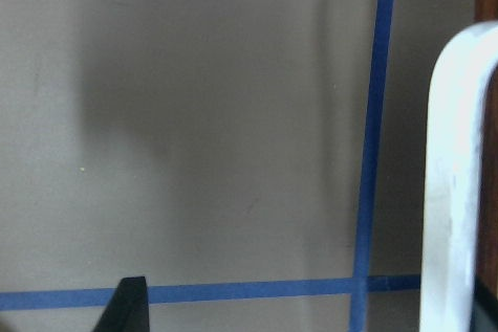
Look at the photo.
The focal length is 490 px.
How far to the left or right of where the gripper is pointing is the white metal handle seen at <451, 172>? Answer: 1.6 in to the right
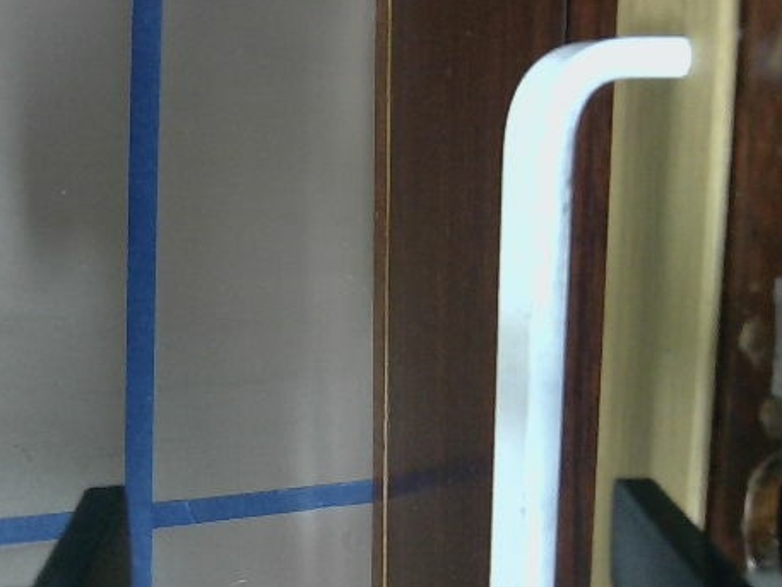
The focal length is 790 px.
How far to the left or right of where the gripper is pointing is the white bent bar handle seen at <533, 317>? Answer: 1.2 in to the right
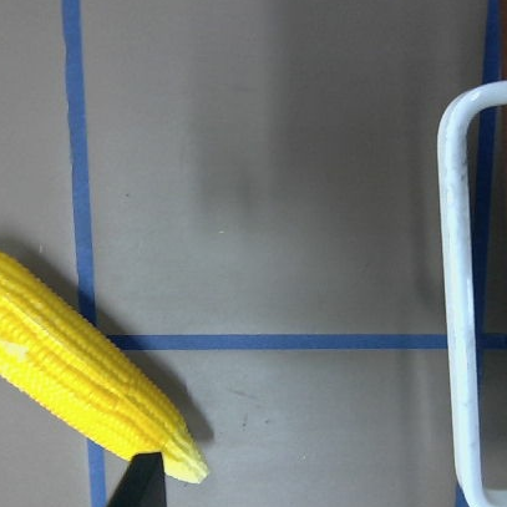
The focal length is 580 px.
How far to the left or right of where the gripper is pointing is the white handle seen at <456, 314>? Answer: 1.9 in to the right
